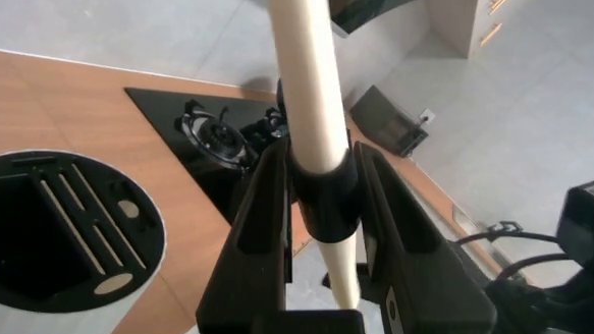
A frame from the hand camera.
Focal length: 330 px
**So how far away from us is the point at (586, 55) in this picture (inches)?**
The depth is 50.9in.

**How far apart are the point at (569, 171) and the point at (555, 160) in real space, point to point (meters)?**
Close to 0.065m.

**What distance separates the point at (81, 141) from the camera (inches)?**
21.5in, roughly.

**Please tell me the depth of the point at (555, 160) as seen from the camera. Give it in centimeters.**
I'd estimate 135.2cm.

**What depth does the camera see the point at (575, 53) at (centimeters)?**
Around 130.7cm.

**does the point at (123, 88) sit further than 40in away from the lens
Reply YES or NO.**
NO

